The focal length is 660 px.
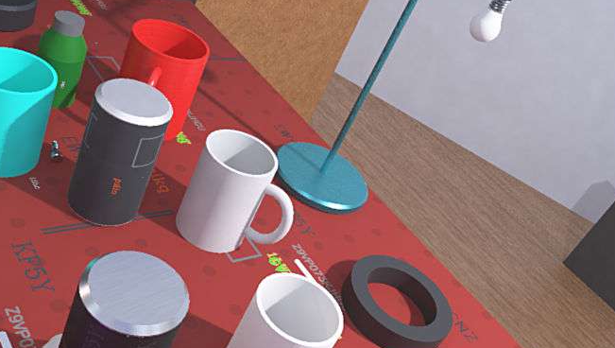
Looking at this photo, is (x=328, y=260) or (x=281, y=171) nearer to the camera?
(x=328, y=260)

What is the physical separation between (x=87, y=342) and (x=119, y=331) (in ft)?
0.09

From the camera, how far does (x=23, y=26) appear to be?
78.8 cm

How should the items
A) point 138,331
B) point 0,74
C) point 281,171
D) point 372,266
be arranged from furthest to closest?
point 281,171, point 372,266, point 0,74, point 138,331

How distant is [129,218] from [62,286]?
0.324ft

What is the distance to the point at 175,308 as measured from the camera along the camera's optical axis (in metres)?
0.39

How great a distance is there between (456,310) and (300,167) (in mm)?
238

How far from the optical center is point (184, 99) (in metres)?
0.71

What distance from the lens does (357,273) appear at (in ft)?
2.13

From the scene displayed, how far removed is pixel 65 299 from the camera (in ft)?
1.68

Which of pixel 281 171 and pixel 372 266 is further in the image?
pixel 281 171

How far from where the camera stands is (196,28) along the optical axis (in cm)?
100.5

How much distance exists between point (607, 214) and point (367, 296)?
2.36 m

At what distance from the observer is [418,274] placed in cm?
68.9

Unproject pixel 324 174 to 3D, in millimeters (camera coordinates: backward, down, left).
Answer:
(-791, 1, -20)

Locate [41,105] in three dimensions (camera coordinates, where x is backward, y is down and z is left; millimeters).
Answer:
(-564, -59, 232)

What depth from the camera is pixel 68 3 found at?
0.90 meters
